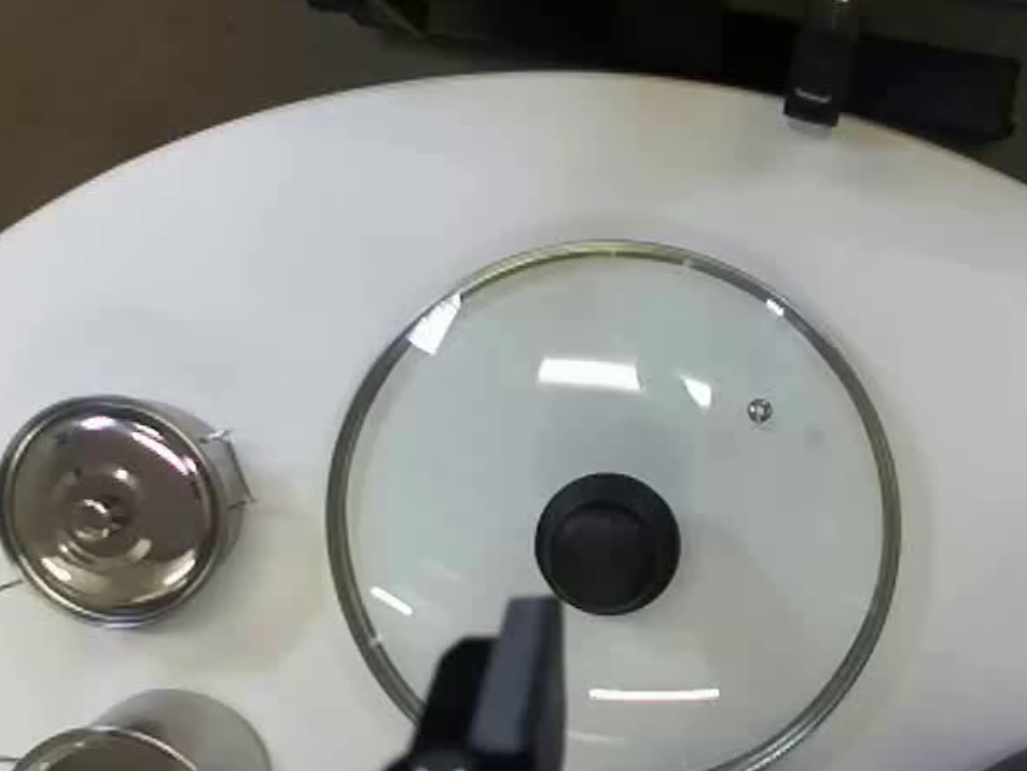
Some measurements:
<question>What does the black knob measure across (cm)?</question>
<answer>My estimate is 5.7 cm.</answer>
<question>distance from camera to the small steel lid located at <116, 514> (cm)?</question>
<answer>The small steel lid located at <116, 514> sits about 53.0 cm away.</answer>
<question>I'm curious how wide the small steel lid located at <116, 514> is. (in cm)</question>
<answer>9.6 cm or so.</answer>
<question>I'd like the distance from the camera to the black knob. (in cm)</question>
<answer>Maybe 49.6 cm.</answer>
